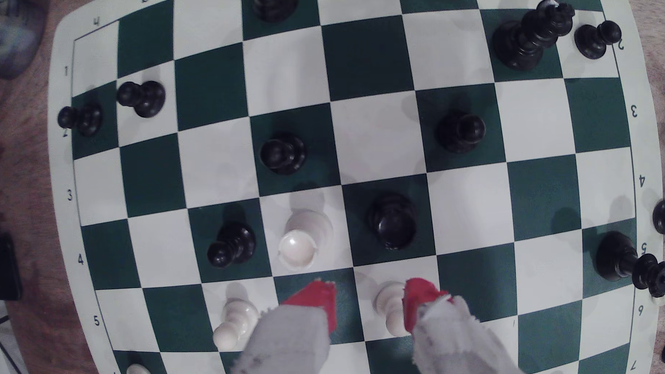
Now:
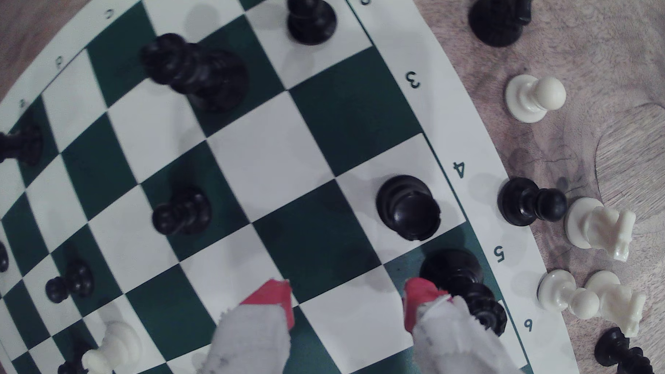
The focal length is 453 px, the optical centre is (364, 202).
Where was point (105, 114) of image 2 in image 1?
[399, 17]
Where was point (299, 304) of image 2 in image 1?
[517, 241]
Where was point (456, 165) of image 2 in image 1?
[640, 177]
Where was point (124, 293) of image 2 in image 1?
[348, 184]
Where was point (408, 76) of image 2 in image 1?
[632, 107]
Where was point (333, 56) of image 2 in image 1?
[596, 71]
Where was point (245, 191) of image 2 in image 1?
[513, 137]
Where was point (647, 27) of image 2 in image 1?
out of view
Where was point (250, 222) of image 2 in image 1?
[508, 162]
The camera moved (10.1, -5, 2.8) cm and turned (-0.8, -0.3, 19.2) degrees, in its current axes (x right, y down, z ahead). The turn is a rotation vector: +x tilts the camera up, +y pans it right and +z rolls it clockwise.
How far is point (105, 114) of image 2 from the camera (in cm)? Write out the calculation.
Same point in image 1: (399, 17)
Lens distortion: too large to triangulate
Depth by eye ≈ 16.2 cm
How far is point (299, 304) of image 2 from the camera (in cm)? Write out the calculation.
Same point in image 1: (517, 241)
Lens distortion: too large to triangulate
Depth by eye ≈ 17.4 cm
